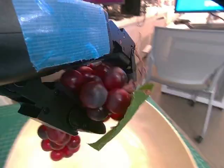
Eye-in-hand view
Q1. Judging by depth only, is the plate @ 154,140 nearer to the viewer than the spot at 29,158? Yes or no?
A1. No.

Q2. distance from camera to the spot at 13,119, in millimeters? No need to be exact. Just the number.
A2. 319

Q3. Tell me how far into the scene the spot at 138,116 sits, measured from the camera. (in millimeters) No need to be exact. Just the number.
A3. 284

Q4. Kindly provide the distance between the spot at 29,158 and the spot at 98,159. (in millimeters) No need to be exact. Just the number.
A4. 105

